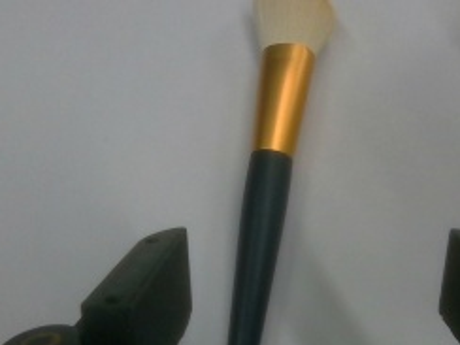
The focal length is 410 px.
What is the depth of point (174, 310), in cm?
8.7
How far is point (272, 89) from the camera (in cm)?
16.2
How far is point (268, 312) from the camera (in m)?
0.16
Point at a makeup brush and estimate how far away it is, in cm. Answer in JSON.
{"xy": [295, 21], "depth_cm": 16.0}
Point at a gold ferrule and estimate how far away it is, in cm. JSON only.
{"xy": [289, 59], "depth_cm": 16.1}
